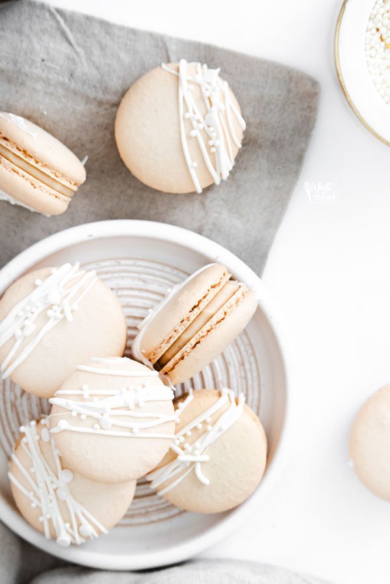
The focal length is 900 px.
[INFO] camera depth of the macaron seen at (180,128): 12 inches
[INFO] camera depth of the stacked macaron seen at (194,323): 12 inches
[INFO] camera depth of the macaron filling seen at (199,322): 12 inches
